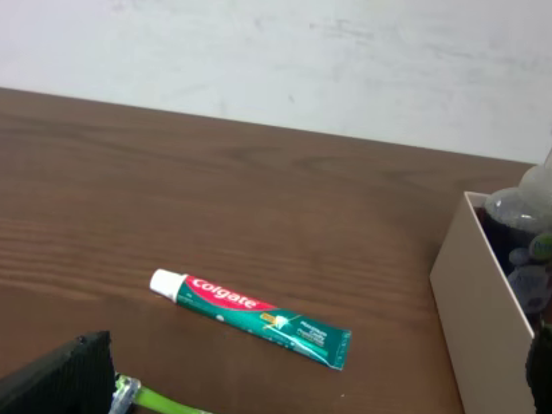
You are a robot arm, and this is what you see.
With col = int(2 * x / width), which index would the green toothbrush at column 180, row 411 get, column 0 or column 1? column 0
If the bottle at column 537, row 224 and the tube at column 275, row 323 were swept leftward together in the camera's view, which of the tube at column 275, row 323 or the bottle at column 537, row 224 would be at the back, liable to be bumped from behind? the bottle
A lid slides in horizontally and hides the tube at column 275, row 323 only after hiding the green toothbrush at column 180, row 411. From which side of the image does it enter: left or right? left
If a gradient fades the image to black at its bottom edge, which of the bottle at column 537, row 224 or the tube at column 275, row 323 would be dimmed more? the tube
